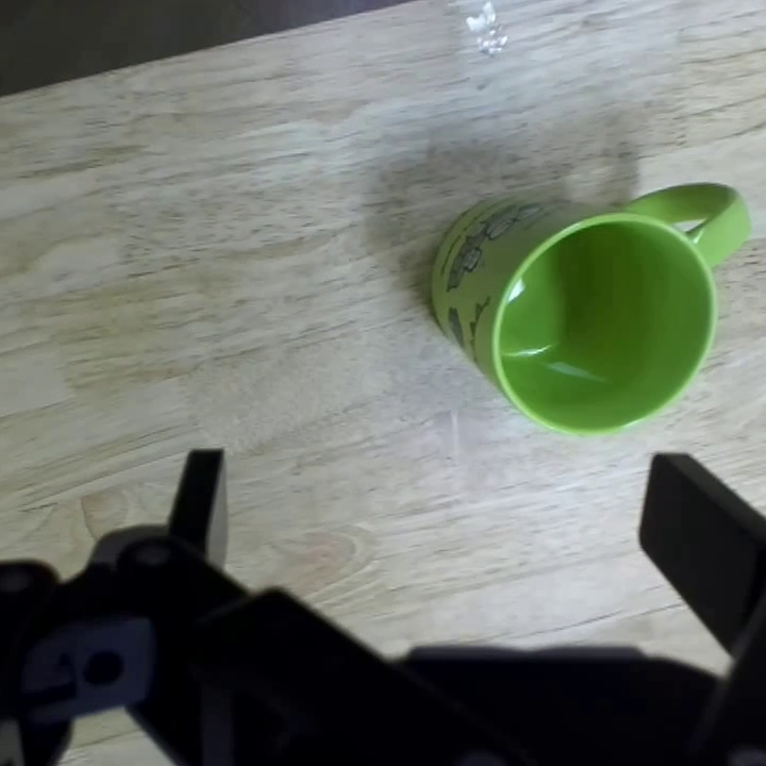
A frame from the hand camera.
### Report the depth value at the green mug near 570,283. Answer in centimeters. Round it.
around 37 centimeters

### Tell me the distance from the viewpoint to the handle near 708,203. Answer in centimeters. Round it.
around 31 centimeters

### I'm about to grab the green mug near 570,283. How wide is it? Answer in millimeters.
around 107 millimeters

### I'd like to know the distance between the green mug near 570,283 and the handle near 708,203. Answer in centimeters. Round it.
around 7 centimeters

